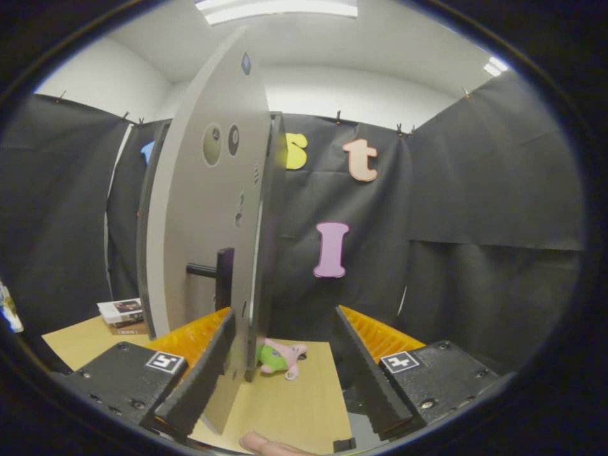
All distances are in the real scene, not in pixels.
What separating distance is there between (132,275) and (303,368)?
1.119 metres

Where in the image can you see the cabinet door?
[199, 221]

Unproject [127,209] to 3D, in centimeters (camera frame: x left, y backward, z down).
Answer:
(105.5, -91.8, -14.3)

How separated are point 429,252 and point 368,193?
17.63 inches

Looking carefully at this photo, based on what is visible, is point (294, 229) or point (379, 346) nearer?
point (379, 346)

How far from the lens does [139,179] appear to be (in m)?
0.933

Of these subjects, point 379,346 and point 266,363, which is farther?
point 266,363

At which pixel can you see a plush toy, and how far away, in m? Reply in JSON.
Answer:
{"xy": [278, 358], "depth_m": 0.592}

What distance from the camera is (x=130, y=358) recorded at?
0.160 ft

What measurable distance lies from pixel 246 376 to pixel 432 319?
31.44 inches

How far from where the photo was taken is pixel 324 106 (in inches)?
44.07

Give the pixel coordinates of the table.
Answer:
[294,405]

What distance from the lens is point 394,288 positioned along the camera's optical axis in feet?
3.222

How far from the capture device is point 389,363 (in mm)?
70

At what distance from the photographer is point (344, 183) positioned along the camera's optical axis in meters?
1.006

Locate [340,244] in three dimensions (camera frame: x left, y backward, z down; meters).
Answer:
(-0.177, -0.987, 0.088)

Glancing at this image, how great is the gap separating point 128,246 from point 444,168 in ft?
5.727

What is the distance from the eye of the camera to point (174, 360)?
61mm

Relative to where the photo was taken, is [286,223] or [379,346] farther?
[286,223]

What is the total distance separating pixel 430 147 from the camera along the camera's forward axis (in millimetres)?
837
